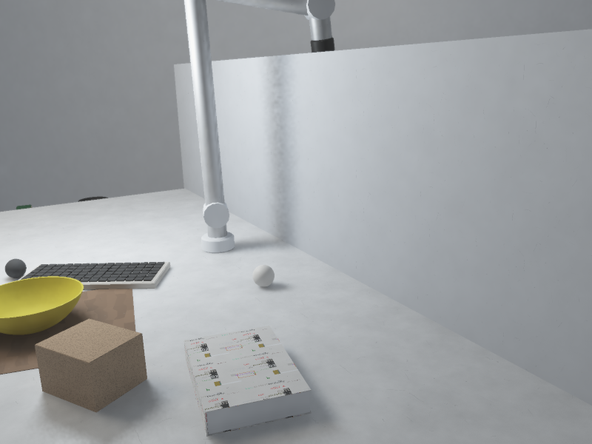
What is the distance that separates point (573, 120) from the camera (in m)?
0.671

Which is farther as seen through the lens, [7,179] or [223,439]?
[7,179]

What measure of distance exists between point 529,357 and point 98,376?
1.937 feet

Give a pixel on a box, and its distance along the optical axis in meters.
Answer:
[92, 363], 0.708 meters

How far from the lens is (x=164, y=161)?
147.26 inches

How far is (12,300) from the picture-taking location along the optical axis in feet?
3.379

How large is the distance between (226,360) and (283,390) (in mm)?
115

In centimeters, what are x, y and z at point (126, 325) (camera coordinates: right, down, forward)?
(-29.7, 18.1, 97.3)

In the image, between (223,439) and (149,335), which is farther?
(149,335)

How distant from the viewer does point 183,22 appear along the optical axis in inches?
134.46

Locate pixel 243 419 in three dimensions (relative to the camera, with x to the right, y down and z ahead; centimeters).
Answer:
(-6.4, 24.4, 68.2)

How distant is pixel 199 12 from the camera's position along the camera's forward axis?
1218 mm

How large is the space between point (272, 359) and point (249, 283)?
1.257 feet

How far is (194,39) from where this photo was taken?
1.231 meters

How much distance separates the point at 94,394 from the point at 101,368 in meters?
0.033

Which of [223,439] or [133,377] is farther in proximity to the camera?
[133,377]

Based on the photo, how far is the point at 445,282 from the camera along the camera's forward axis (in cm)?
91.4

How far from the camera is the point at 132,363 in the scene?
770 millimetres

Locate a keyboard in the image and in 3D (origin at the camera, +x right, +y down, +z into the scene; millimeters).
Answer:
[106,274], at (-405, 111, 1182)
